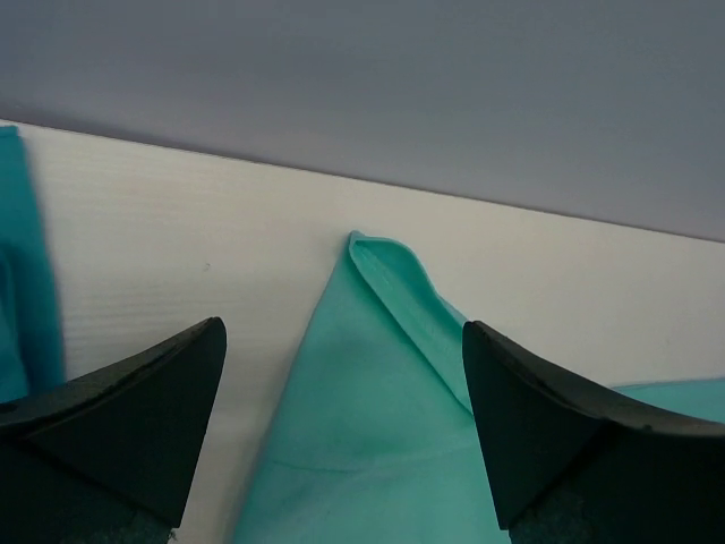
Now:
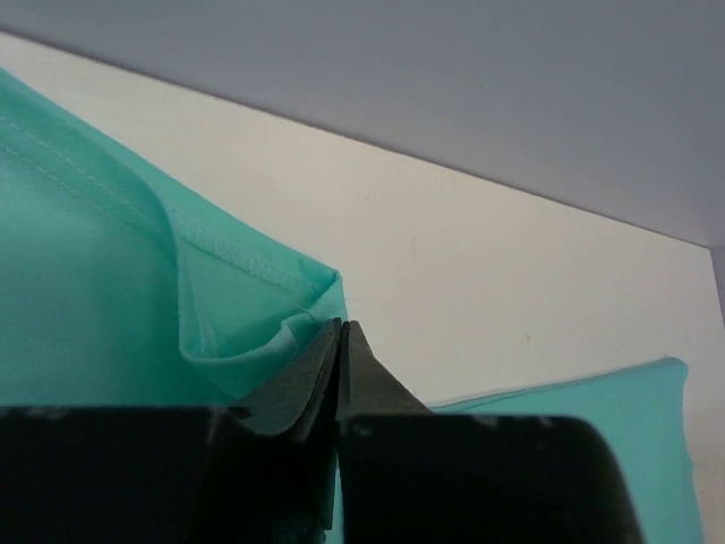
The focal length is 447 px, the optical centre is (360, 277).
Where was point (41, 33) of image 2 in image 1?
[412, 182]
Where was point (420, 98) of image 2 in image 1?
[598, 190]
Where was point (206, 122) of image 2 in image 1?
[472, 212]
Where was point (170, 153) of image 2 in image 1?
[458, 232]
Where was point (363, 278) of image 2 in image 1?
[556, 298]
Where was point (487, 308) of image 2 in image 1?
[637, 319]
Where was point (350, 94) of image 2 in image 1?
[555, 191]
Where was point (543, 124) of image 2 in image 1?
[681, 195]
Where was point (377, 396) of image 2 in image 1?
on the gripper
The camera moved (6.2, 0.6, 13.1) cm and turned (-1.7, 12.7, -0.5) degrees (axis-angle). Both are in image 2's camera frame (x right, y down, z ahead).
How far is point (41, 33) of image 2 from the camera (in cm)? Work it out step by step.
Same point in image 1: (412, 182)
Lens distortion: small
With the camera's turn undone = (412, 182) rotated by (1.7, -12.7, 0.5) degrees = (313, 168)
Disparity in x = 313 - 41 = 272 px
Pixels from centre = 313 - 360 = -47 px
Depth = (focal length × move right - pixels from centre × move ahead) / disparity = (447 × 6.2 - (-47) × 13.1) / 272 = (2771.4 - (-615.7)) / 272 = 3387.1 / 272 = 12.5 cm
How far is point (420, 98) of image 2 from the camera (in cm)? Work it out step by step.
Same point in image 1: (598, 190)
Lens distortion: small
With the camera's turn undone = (598, 190) rotated by (1.7, -12.7, 0.5) degrees = (484, 186)
Disparity in y = 186 - 98 = 88 px
Pixels from centre = 186 - 277 = -91 px
Depth = (focal length × move down - pixels from centre × move ahead) / disparity = (447 × 0.6 - (-91) × 13.1) / 88 = (268.2 - (-1192.1)) / 88 = 1460.3 / 88 = 16.6 cm
